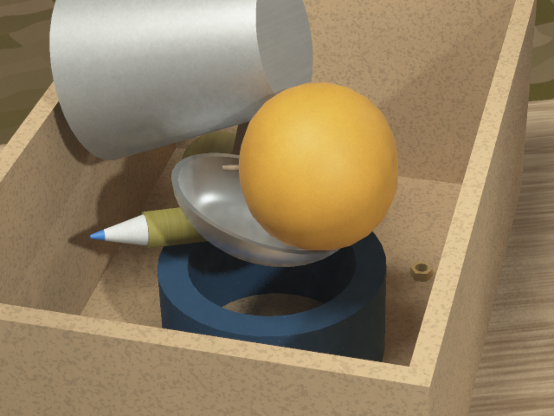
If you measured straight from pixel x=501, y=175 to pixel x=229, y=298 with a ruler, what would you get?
approximately 14.6 centimetres
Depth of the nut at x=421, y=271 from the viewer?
approximately 75.2 centimetres
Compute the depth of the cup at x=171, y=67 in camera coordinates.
approximately 64.2 centimetres
